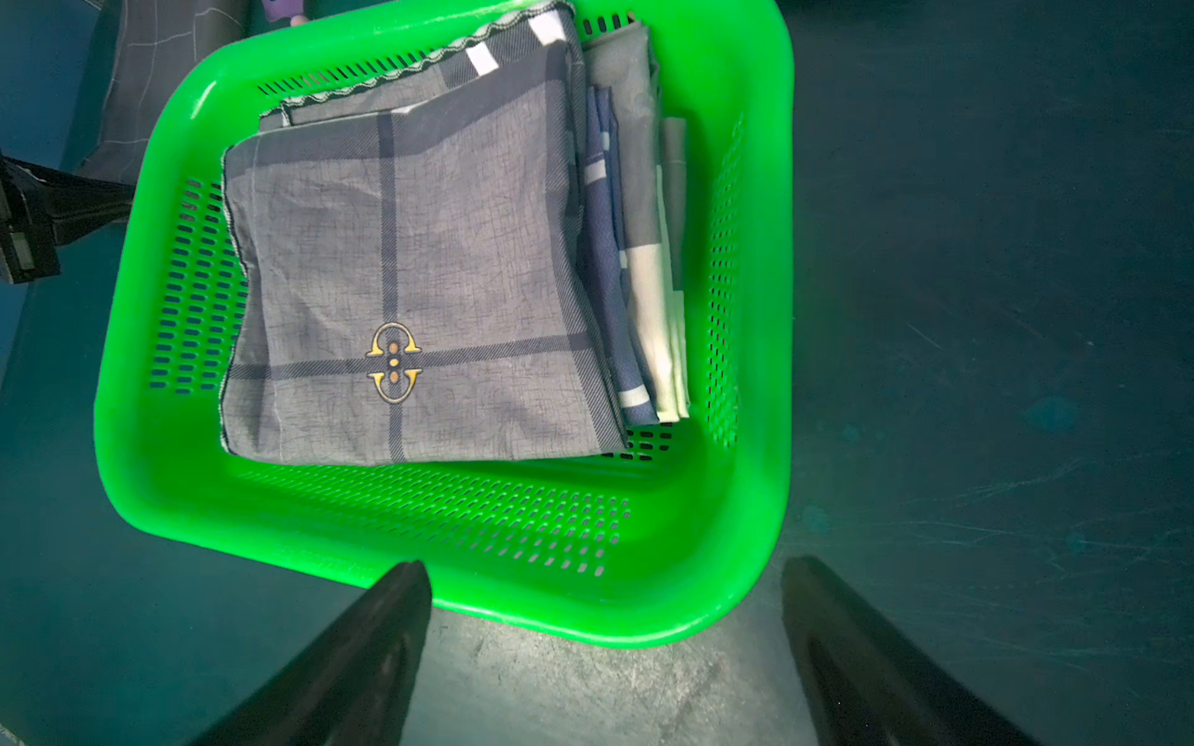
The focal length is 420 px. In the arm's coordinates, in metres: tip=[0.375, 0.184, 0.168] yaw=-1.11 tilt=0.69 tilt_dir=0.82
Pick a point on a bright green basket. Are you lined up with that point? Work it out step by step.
Bright green basket: at (607, 550)
Where the gripper would land if lowered vertically: (658, 521)
Offset right in the picture: about -0.020 m
Offset up in the picture: about -0.009 m
Picture right, in the arm's axes = (cos(yaw), sin(yaw)) = (cos(-1.11), sin(-1.11)) = (0.445, -0.896)
Picture up, in the arm's axes = (-sin(yaw), cos(yaw)) = (0.896, 0.445)
Move = offset right * picture right + offset up * picture up = -0.020 * (0.445, -0.896) + (-0.009) * (0.896, 0.445) = (-0.017, 0.014) m
New position = tip + move = (0.375, 0.184) + (-0.017, 0.014) = (0.358, 0.198) m
Length of the move = sqrt((-0.017)^2 + 0.014^2) = 0.022 m
Lined up (within 0.02 m)? 0.022 >= 0.02, so no
